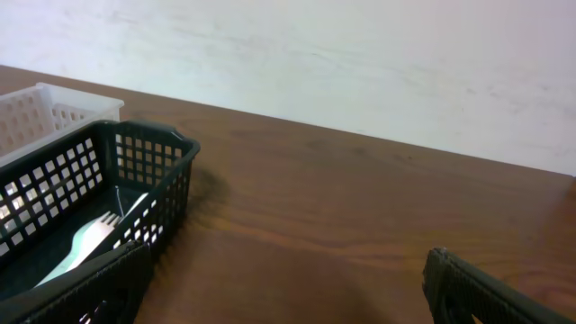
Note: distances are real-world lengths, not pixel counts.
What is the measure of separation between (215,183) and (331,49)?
0.324 meters

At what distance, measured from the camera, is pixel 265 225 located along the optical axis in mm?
346

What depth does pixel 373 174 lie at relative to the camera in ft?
1.591

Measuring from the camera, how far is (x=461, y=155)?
60.4cm

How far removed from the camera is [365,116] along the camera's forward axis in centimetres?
59.2

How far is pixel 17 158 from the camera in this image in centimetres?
24.0

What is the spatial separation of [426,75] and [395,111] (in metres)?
0.084

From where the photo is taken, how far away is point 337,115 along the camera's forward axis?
1.964 feet

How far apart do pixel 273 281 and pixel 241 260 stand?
0.039 meters

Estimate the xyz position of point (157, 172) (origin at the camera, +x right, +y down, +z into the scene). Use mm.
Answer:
(-153, 14, 349)

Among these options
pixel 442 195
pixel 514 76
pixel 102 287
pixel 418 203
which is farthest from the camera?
pixel 514 76

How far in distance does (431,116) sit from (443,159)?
0.290ft

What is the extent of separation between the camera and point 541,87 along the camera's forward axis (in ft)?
1.718

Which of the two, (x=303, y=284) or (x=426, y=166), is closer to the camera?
(x=303, y=284)

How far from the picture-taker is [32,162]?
250 mm

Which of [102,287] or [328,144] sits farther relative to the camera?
[328,144]

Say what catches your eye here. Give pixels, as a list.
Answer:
- mesh wall (135, 171)
- fork (94, 235)

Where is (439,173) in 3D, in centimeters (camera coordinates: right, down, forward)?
(27.8, 2.2, 52.4)
